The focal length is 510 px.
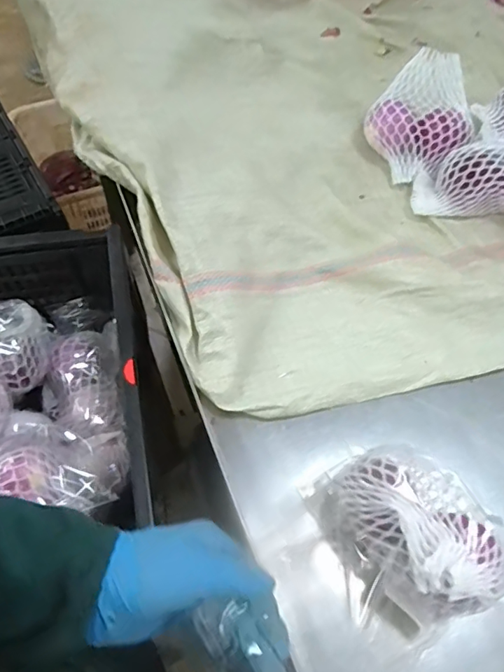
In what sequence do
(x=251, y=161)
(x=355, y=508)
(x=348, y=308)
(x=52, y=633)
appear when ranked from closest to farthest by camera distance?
(x=52, y=633) → (x=355, y=508) → (x=348, y=308) → (x=251, y=161)

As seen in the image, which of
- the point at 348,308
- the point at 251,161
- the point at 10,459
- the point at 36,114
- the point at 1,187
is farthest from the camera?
the point at 36,114

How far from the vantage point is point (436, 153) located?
2.392 ft

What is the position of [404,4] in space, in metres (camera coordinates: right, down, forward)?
(0.291, -0.630, 0.965)

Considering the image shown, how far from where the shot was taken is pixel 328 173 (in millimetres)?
741

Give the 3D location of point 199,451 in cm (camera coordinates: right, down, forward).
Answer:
(-9.6, 20.9, 92.3)

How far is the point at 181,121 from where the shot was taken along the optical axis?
70.5cm

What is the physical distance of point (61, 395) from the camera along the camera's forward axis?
681 mm

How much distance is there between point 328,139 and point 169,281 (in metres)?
0.378

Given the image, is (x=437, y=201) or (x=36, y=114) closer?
(x=437, y=201)

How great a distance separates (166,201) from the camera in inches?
23.51

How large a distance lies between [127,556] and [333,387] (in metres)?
0.324

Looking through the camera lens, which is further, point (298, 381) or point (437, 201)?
point (437, 201)

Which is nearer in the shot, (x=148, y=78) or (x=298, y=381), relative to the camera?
(x=298, y=381)

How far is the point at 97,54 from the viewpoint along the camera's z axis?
71.7 cm

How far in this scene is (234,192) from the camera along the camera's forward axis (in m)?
0.658

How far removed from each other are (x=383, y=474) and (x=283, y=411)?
13.7cm

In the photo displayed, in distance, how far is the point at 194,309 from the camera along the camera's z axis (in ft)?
1.850

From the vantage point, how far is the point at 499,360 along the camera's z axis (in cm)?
60.3

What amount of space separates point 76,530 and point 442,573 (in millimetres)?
284

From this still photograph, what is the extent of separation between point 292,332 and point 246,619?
0.342 m

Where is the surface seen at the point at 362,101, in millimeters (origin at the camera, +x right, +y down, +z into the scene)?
(181, -382, 829)

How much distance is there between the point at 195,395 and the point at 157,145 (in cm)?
33.1
